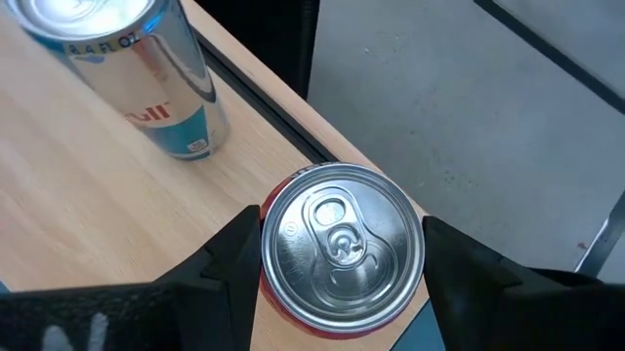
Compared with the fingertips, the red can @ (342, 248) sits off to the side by 0.3 centimetres left.
